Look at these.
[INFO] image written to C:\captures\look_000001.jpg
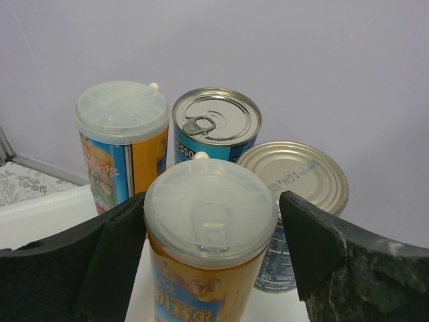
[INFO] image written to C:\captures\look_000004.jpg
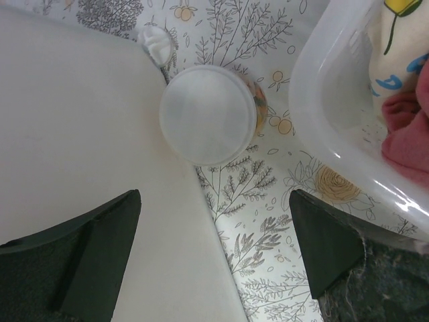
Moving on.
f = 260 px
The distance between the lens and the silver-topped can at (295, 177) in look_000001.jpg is 195 millimeters.
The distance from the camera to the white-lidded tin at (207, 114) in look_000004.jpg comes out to 169 millimeters.
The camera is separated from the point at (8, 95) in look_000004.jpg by 117 millimeters.
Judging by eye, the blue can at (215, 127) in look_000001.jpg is 244 millimeters from the camera.
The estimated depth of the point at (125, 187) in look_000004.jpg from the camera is 169 millimeters.
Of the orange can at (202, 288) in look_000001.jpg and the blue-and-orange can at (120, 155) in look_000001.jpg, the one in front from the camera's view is the orange can.
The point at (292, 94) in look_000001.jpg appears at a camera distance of 420 millimeters.
